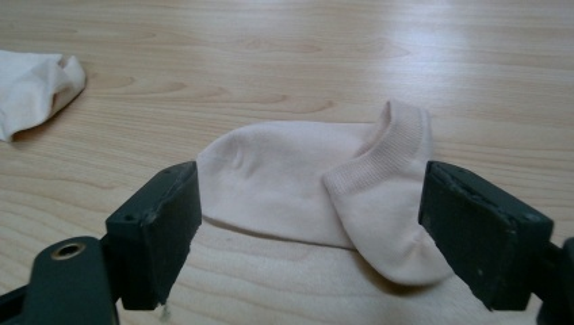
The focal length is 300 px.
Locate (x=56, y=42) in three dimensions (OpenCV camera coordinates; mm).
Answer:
(-235, -122, 298)

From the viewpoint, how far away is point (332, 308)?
13.1cm

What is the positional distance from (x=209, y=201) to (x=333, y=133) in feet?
0.283

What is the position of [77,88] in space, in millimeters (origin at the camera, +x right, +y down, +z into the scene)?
(-172, -61, 241)

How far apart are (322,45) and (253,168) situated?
4.95 inches

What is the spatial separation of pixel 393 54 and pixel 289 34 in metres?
0.090

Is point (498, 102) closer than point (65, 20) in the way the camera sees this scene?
Yes

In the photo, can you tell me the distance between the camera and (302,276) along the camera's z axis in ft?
0.460

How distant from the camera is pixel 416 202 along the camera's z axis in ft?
0.453

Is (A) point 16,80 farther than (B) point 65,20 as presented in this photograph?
No

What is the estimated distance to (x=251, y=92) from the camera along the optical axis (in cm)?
21.8

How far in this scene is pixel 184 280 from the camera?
146 mm

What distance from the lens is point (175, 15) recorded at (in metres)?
0.298

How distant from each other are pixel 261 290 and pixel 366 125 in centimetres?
11.5

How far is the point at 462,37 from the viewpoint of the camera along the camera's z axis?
0.223m

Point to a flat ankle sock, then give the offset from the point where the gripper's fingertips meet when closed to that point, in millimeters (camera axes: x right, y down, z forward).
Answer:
(325, 197), offset (13, 13, 49)

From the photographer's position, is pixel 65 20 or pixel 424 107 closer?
pixel 424 107

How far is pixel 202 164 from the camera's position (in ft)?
0.590
